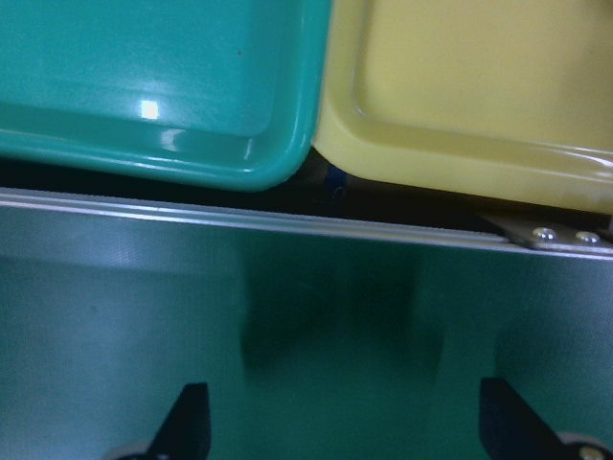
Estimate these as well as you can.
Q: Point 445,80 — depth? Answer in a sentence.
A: Point 445,80 has a depth from the camera of 19.6 centimetres.
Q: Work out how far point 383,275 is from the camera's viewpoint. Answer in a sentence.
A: The camera sees point 383,275 at a depth of 14.7 centimetres.
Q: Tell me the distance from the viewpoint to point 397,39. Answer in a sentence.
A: The picture puts point 397,39 at a depth of 19.3 centimetres.
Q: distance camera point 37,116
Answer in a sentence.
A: The depth of point 37,116 is 19.6 centimetres.
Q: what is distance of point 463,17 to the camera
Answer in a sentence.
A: The range from the camera to point 463,17 is 18.9 centimetres.
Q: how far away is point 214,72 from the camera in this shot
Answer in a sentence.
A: The depth at point 214,72 is 19.4 centimetres.
